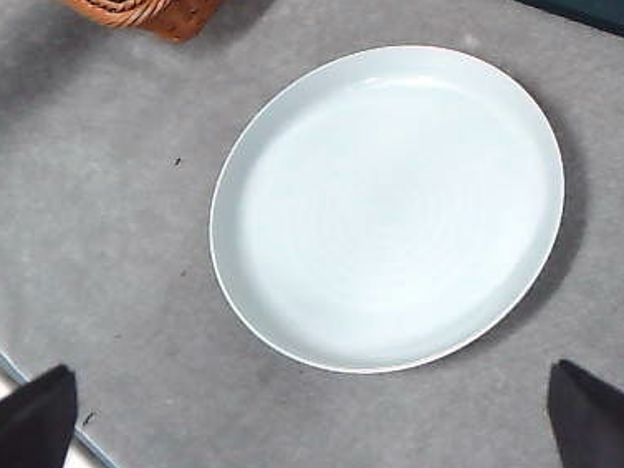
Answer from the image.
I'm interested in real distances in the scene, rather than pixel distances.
> how far between pixel x=403, y=278 and pixel x=0, y=303
9.9 inches.
> Of the two, pixel x=616, y=463 and pixel x=199, y=177, which is closest to the camera?
Pixel x=616, y=463.
> How far from the camera would you say pixel x=603, y=242 is?
13.8 inches.
